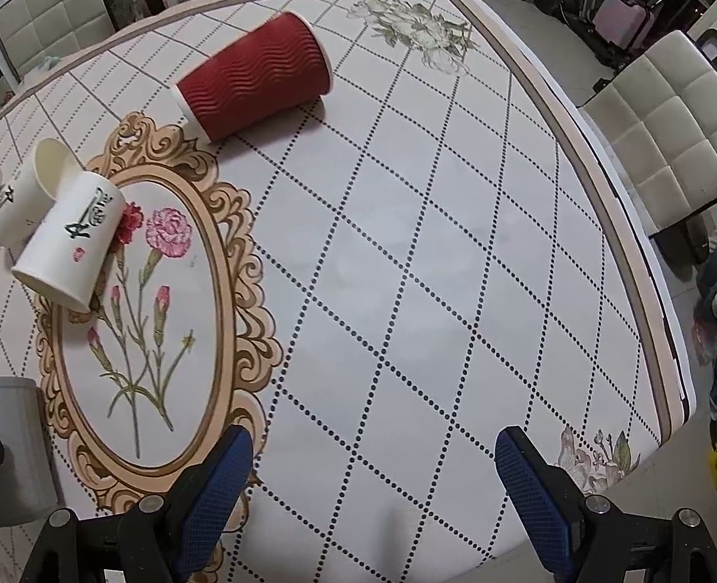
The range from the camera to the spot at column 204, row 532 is 0.065m.
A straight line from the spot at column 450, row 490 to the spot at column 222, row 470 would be 0.178m long.
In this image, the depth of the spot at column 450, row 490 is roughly 0.205m.
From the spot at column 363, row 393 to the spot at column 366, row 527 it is 0.090m.
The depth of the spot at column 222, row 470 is 0.082m.
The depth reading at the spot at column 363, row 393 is 0.220m.
